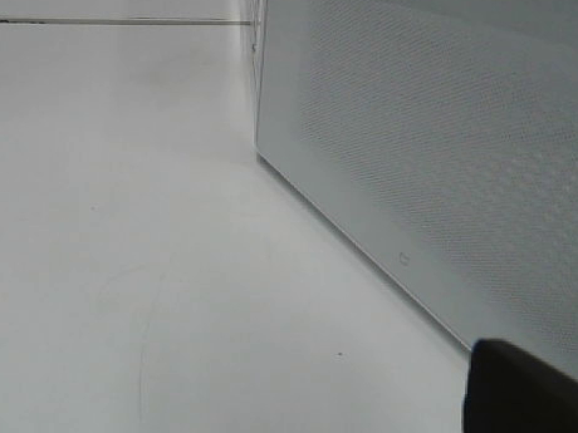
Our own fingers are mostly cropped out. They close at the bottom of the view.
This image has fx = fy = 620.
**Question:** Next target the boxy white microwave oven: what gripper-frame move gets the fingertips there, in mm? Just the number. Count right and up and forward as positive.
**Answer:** (129, 22, 250)

